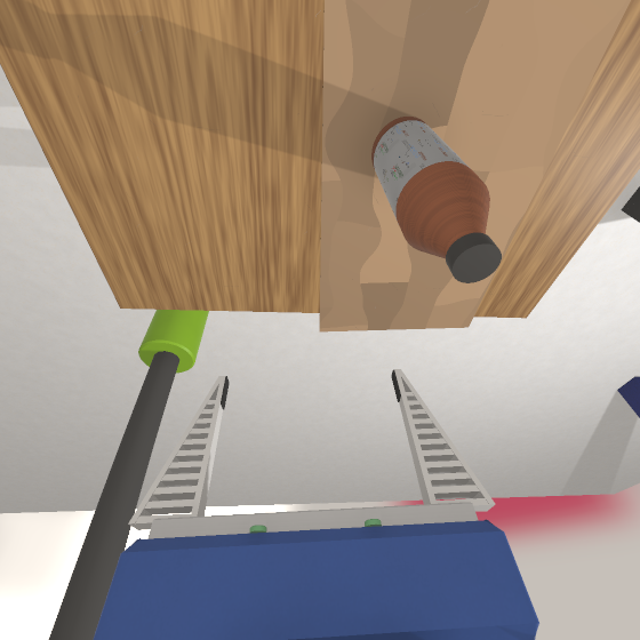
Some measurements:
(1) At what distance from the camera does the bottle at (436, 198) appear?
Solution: about 222 mm
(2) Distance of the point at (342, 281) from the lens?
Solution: about 470 mm
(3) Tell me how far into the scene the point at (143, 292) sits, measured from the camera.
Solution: about 466 mm
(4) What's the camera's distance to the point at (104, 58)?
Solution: about 281 mm
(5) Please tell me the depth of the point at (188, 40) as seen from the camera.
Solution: about 275 mm
